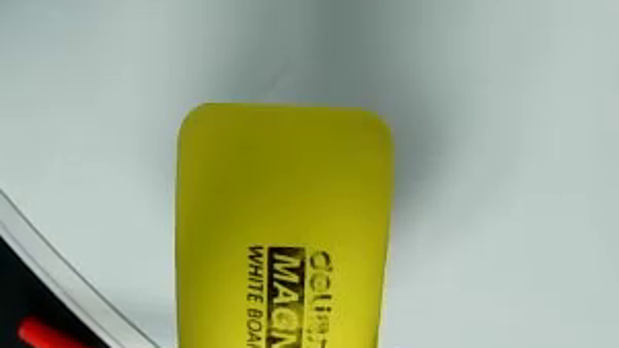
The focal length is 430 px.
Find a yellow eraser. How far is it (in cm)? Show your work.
Location: (284, 186)
Edge pixels: (177, 306), (379, 306)
Span in the image = 379 - 177 = 202 px
True span ≈ 4.2 cm
Depth = focal length · true span / span in the image = 430 · 4.2 / 202 = 8.9 cm
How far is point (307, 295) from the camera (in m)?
0.086
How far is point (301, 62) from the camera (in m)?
0.173
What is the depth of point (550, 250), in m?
0.173
